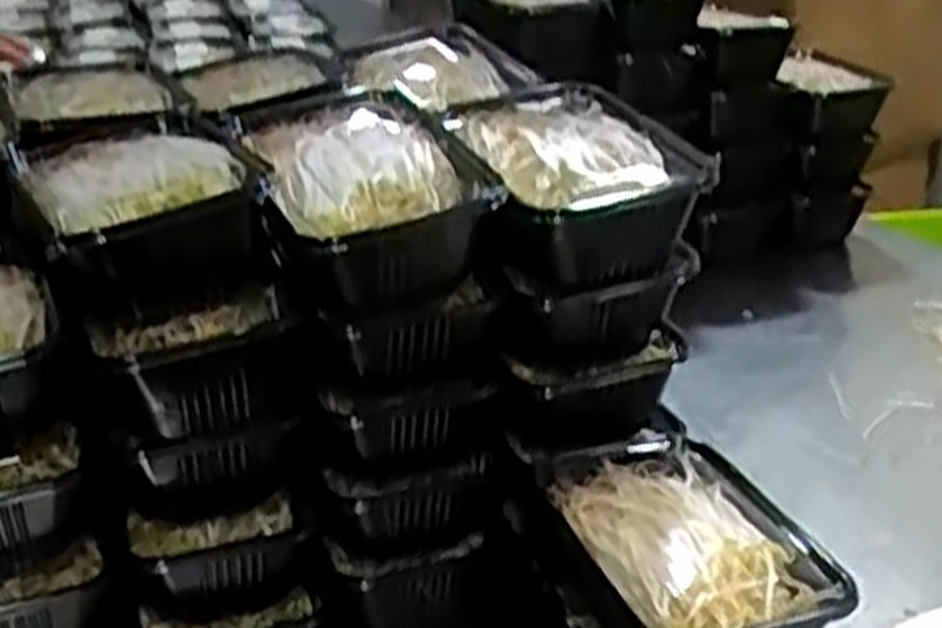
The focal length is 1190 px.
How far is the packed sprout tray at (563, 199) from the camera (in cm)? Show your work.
Endpoints: (475, 155), (714, 155)
Physical span ≈ 14.5 cm
Span in the image = 714 - 475 = 239 px
Distance from the camera = focal length * physical span / span in the image = 1190 * 14.5 / 239 = 72.2 cm
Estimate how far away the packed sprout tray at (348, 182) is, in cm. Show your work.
Endpoints: (261, 202), (502, 202)
Physical span ≈ 14.0 cm
Span in the image = 502 - 261 = 241 px
Distance from the camera = focal length * physical span / span in the image = 1190 * 14.0 / 241 = 69.1 cm
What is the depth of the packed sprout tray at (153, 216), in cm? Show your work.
Endpoints: (15, 216), (257, 216)
Physical span ≈ 13.6 cm
Span in the image = 257 - 15 = 242 px
Distance from the camera = focal length * physical span / span in the image = 1190 * 13.6 / 242 = 66.9 cm
